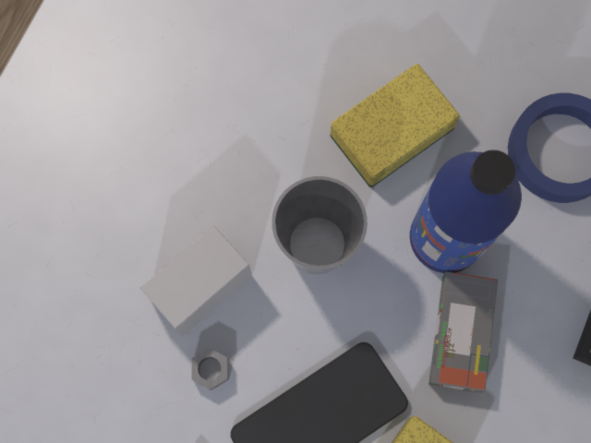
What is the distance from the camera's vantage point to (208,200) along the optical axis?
910mm

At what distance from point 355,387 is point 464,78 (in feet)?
1.041

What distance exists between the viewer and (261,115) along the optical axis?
92.9cm

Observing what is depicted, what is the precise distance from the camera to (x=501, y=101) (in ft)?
3.060

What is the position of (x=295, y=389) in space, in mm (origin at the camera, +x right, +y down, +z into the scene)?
(0, 151, 861)

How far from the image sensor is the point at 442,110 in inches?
35.18

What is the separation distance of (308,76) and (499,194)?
0.967 ft

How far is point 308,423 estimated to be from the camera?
33.63 inches

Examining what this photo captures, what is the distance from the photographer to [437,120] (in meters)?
0.891

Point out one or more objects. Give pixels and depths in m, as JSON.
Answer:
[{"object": "nut", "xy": [200, 360], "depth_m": 0.858}, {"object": "sponge", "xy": [393, 125], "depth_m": 0.890}]

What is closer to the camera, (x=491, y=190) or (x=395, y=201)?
(x=491, y=190)

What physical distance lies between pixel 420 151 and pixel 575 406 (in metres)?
0.273

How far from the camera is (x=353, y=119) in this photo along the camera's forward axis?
891mm

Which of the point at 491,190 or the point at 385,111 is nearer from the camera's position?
the point at 491,190

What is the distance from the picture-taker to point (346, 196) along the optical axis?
2.721ft

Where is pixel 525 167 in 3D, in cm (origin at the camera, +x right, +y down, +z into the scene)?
(21.4, -5.0, 89.2)

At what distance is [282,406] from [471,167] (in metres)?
0.294

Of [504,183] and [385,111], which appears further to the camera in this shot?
[385,111]
